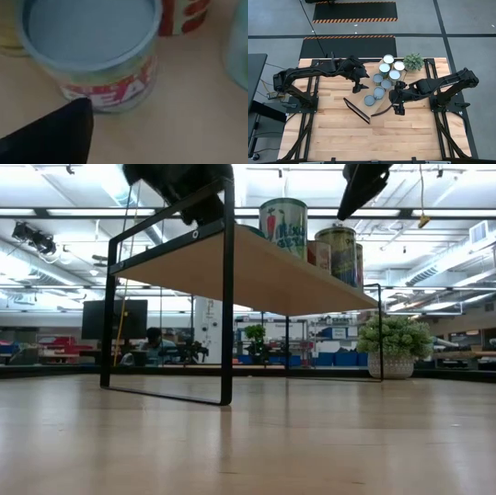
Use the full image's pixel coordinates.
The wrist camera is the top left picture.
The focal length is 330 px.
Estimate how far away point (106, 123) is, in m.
0.170
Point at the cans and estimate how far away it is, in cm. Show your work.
Location: (87, 27)
Opposite edges: (20, 25), (154, 38)
Size in the image = √((154 − 20)² + (38 − 25)²) = 135 px
True size ≈ 5.6 cm
Distance from the camera = focal length × true size ÷ size in the image = 330 × 5.6 ÷ 135 = 13.7 cm
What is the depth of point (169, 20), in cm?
18.2
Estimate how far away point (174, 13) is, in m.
0.176
